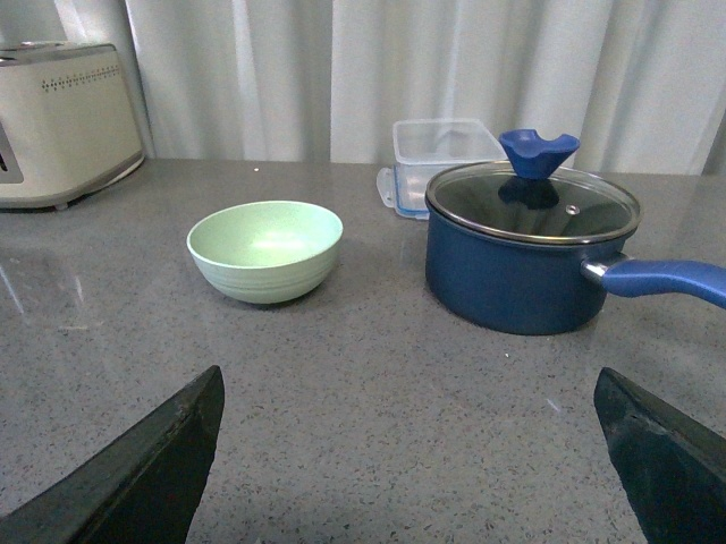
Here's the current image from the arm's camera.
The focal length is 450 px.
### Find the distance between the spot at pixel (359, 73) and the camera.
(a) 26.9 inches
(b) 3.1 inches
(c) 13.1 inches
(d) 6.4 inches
a

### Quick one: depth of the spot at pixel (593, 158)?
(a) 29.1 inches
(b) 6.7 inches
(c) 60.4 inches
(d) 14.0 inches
a

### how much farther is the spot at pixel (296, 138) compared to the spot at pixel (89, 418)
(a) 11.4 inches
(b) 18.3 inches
b

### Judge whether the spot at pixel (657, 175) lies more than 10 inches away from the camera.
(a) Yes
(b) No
a

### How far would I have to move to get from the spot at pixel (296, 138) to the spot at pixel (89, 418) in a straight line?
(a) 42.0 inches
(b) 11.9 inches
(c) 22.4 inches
c

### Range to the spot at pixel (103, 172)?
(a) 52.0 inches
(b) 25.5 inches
b

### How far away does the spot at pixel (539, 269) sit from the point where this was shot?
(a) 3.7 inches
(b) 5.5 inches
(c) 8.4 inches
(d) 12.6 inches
d

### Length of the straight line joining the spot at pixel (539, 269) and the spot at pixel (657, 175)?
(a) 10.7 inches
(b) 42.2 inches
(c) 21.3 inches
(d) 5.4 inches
c

